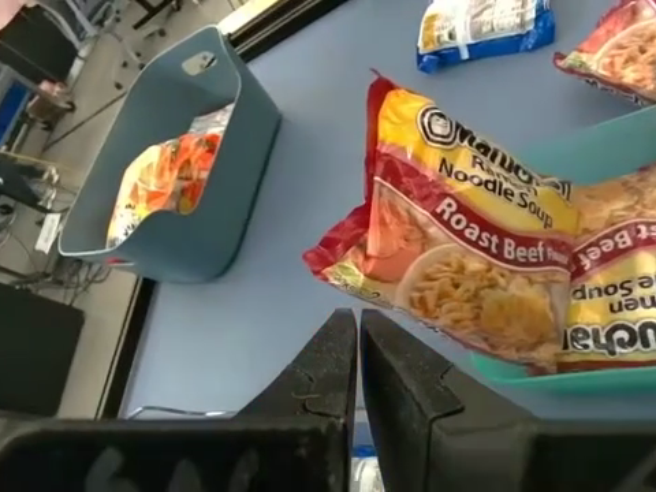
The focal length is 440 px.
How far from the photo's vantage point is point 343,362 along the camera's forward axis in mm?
75

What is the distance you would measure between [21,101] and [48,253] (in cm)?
231.9

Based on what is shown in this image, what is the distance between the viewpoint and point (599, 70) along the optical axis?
27.4cm

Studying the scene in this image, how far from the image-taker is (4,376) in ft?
6.83

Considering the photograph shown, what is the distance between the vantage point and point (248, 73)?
0.49m

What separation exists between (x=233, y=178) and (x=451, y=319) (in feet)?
1.08

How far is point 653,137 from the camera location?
0.22 metres

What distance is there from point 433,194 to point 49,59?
5.73 m

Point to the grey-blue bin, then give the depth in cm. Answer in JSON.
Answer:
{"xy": [170, 163], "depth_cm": 42.2}

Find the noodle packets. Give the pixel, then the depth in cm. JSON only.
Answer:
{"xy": [477, 234], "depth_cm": 19.5}

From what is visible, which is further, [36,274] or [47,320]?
[36,274]

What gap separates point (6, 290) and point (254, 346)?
2384mm

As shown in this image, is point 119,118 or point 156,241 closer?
point 156,241

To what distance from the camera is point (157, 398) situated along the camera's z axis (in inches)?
17.80

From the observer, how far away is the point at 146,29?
4.14m

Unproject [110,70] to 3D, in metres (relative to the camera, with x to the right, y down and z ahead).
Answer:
(-2.190, -1.762, 4.373)

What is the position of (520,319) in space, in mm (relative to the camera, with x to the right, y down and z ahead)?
(86, 33, 200)

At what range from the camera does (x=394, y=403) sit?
0.07 m

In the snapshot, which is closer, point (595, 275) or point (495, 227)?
point (495, 227)
